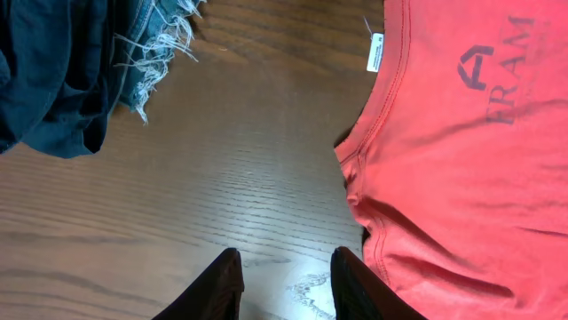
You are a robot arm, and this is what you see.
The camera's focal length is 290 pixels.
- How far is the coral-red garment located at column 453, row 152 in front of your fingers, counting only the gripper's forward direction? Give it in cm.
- around 17.3 cm
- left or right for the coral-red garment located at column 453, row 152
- right
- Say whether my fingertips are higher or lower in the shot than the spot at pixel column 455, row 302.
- higher
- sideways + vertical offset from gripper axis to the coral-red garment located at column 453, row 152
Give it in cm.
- 15.6 cm right; 3.9 cm down
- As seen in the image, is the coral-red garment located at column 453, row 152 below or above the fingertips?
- above
